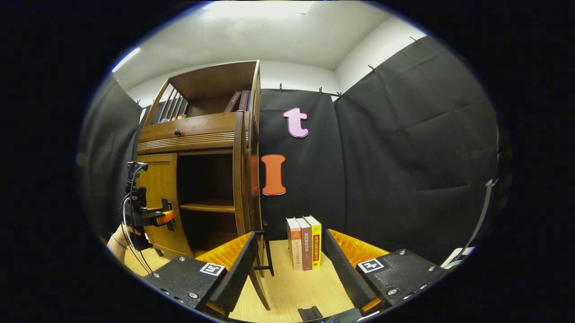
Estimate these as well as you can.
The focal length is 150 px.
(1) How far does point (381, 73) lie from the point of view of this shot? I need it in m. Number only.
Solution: 0.68
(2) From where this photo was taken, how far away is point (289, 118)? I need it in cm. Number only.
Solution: 114
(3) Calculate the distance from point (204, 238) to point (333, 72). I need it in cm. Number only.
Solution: 327
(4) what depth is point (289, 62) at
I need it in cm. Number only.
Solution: 201
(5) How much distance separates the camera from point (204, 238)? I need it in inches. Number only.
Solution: 24
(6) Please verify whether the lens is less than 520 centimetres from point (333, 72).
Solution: yes
